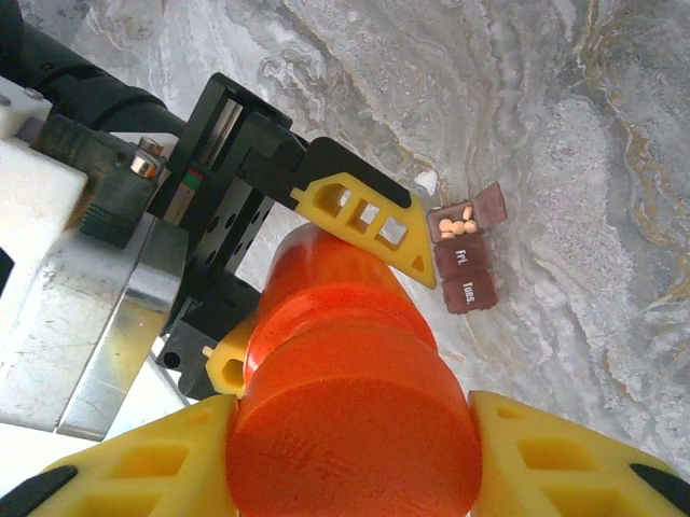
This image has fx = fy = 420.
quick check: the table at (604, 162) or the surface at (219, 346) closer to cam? Between the surface at (219, 346) and the table at (604, 162), the nearer to the camera turns out to be the surface at (219, 346).
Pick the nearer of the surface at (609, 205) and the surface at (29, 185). Comparing the surface at (609, 205) and the surface at (29, 185), the smaller distance from the camera belongs to the surface at (29, 185).
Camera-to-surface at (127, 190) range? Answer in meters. The surface at (127, 190) appears at a camera distance of 0.078 meters.
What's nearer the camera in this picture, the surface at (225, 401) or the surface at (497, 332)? Between the surface at (225, 401) and the surface at (497, 332), the lens is nearest to the surface at (225, 401).
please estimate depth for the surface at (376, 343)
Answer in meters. Along the camera's viewing axis, the surface at (376, 343) is 0.075 meters out.
